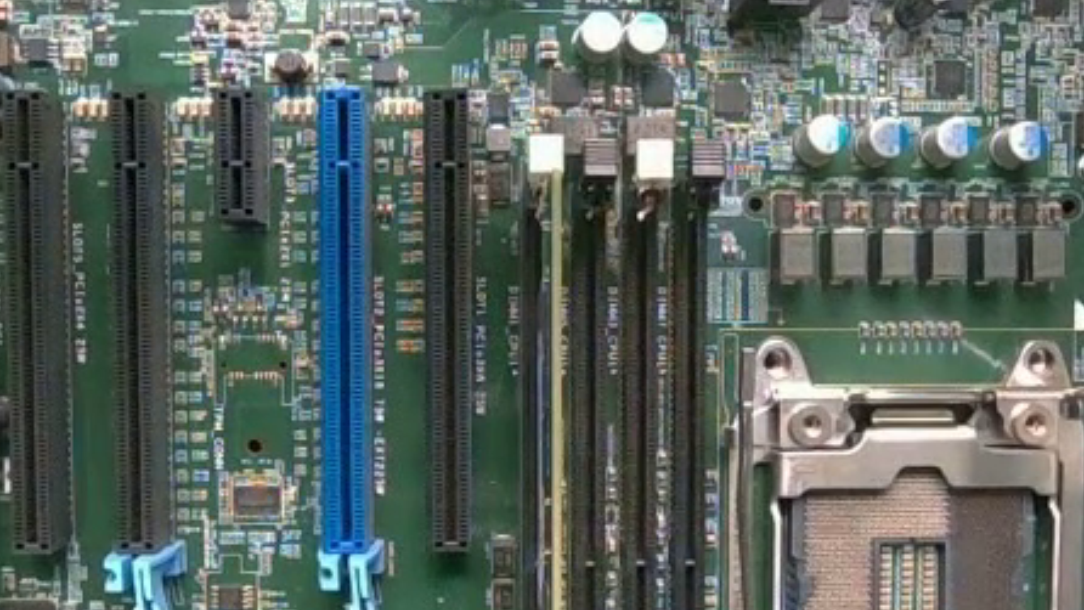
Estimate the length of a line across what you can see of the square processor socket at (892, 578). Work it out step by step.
Physical size ≈ 7.0 cm
Edges: (758, 577), (1083, 580)
Size in pixels = sqrt((1083 - 758)^2 + (580 - 577)^2) = 325 px
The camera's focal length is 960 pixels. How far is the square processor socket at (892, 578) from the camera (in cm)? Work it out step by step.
Depth = focal length * physical size / size in pixels = 960 * 7.0 / 325 = 20.7 cm
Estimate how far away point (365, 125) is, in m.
0.189
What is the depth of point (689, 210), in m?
0.194
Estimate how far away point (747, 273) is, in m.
0.199
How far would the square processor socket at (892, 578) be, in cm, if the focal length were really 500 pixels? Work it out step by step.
Depth = focal length * physical size / size in pixels = 500 * 7.0 / 325 = 10.8 cm
